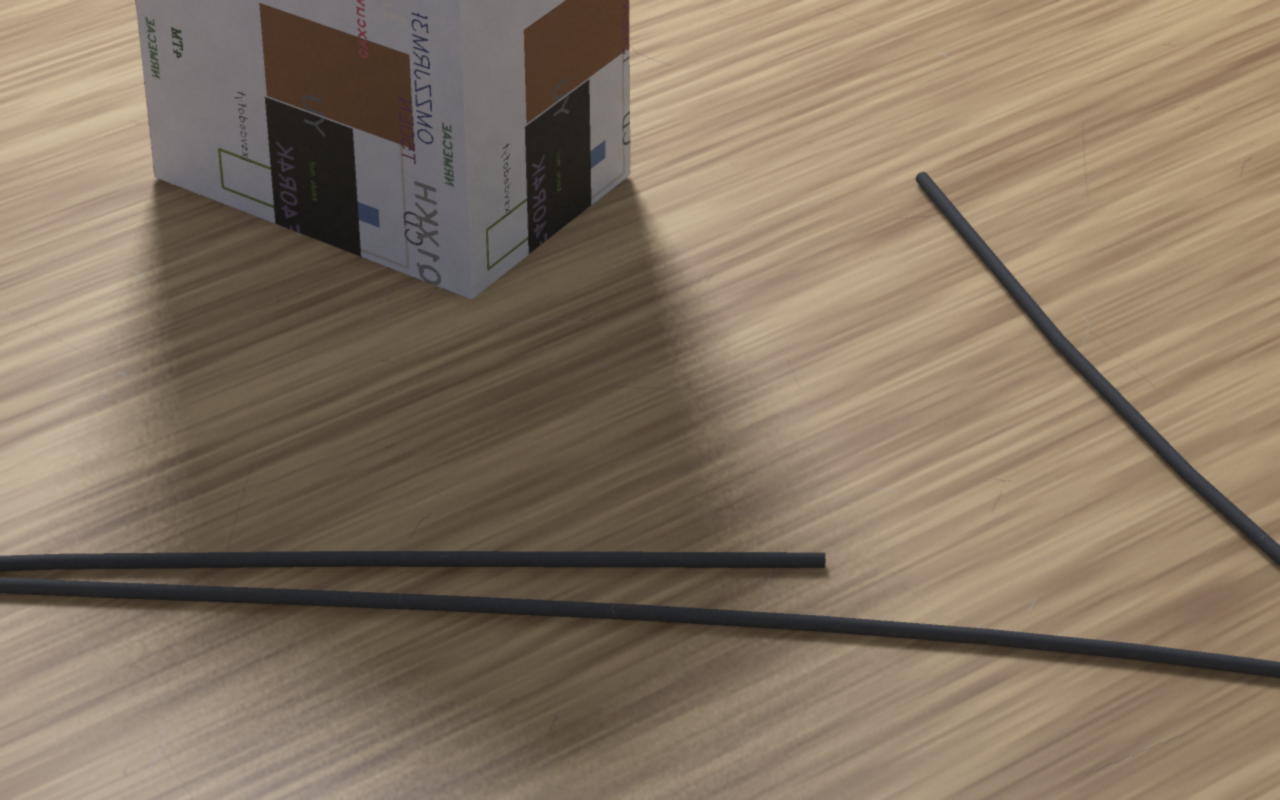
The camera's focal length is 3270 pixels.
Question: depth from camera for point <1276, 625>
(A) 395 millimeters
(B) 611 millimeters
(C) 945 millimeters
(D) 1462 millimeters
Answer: (B) 611 millimeters

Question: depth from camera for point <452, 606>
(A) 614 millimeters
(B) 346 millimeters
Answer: (A) 614 millimeters

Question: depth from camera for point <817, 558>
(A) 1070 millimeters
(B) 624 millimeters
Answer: (B) 624 millimeters

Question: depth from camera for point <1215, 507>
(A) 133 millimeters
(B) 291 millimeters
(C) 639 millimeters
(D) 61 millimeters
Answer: (C) 639 millimeters

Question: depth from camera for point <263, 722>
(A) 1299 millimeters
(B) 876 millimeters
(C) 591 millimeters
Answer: (C) 591 millimeters

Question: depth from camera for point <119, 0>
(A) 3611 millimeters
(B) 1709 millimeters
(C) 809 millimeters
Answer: (C) 809 millimeters

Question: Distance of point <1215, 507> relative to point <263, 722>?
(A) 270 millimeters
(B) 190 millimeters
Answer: (B) 190 millimeters

